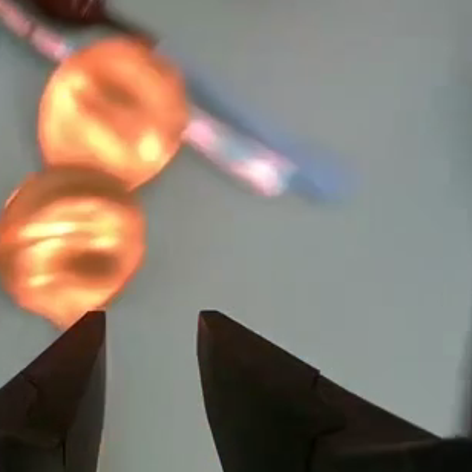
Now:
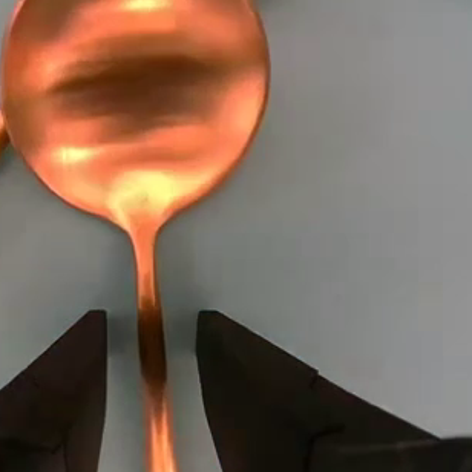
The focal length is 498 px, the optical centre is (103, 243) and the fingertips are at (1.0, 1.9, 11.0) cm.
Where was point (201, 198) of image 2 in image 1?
[105, 305]
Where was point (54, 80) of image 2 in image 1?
[30, 238]
